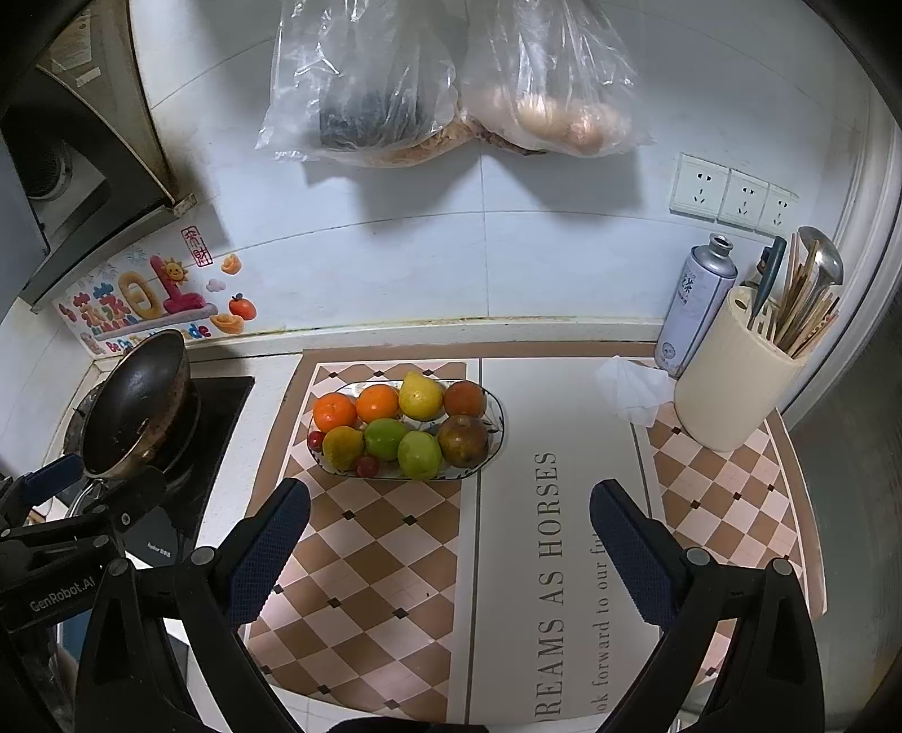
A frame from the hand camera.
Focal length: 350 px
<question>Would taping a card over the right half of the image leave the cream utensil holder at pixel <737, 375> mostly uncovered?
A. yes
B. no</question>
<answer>B</answer>
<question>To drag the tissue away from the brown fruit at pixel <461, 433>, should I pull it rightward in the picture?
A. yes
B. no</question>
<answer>A</answer>
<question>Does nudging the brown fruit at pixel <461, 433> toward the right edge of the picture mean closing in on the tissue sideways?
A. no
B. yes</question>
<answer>B</answer>
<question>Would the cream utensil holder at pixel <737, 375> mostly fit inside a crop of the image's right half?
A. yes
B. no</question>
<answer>A</answer>
